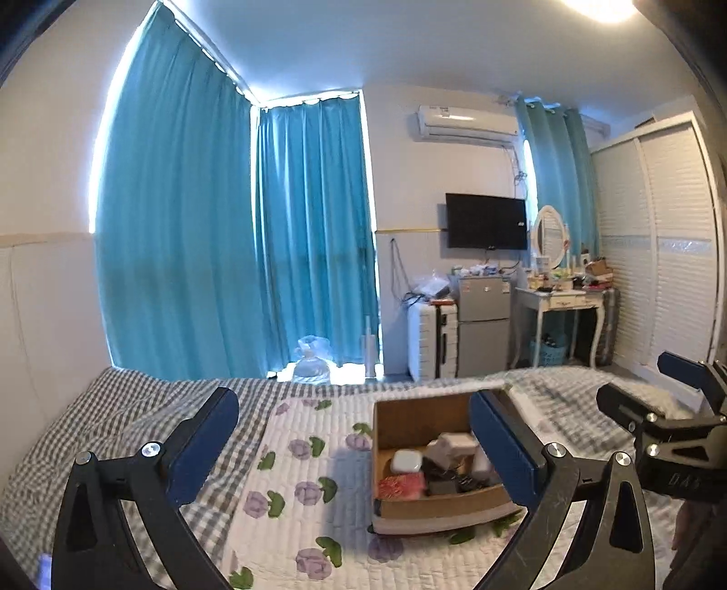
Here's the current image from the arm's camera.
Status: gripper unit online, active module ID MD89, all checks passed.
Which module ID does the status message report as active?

The active module ID is MD89.

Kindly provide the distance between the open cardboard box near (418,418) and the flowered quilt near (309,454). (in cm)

19.0 cm

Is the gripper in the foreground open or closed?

The gripper is open, with a wide gap between its two jaws.

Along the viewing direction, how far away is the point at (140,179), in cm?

83.9 cm

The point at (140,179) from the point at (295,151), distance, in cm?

152.9 cm

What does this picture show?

A bedroom with teal curtains, a wall-mounted TV, a small fridge and a dressing table, seen over a bed with an open box of items on it and dark gripper jaws in the foreground.

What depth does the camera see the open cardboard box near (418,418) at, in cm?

42.1 cm

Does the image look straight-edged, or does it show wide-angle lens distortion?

It shows wide-angle lens distortion, with curved lines and dark corners.

